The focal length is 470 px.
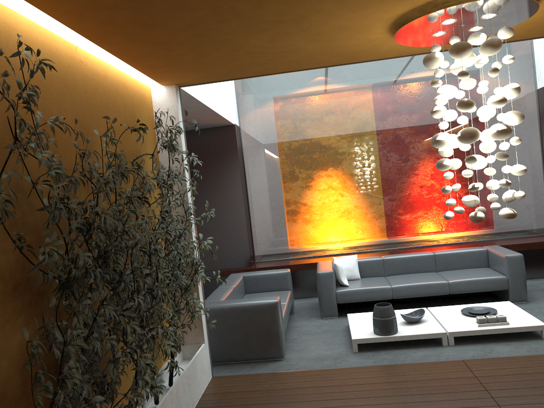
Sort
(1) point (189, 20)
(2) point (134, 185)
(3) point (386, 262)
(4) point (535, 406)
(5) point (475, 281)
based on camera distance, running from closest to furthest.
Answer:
(1) point (189, 20)
(2) point (134, 185)
(4) point (535, 406)
(5) point (475, 281)
(3) point (386, 262)

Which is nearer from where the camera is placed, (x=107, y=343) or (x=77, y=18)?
(x=107, y=343)

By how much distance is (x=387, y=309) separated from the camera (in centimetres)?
512

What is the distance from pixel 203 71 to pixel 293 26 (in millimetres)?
1241

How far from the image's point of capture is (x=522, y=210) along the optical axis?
786 centimetres

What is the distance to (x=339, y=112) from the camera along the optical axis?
810cm

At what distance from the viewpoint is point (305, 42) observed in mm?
3766

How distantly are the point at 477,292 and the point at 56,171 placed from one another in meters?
6.37

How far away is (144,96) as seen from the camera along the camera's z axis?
14.7 feet

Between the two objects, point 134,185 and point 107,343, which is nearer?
point 107,343

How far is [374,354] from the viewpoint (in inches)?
198

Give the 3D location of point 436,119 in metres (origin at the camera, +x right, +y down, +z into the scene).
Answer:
(2.77, -1.43, 7.94)

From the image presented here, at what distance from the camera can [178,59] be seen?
3846mm

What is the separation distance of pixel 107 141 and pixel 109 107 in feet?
1.80

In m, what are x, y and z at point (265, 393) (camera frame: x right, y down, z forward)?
(-0.06, 1.74, 4.32)

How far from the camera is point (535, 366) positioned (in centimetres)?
426

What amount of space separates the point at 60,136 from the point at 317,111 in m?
5.73

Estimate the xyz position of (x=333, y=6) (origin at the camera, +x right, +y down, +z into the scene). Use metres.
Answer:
(0.40, -1.28, 3.06)

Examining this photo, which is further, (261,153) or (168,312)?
(261,153)

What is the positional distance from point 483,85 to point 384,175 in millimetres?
4625

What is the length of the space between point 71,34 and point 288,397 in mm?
7413

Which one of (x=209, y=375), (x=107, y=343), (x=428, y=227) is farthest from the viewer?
(x=428, y=227)

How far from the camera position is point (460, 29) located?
3.63 meters
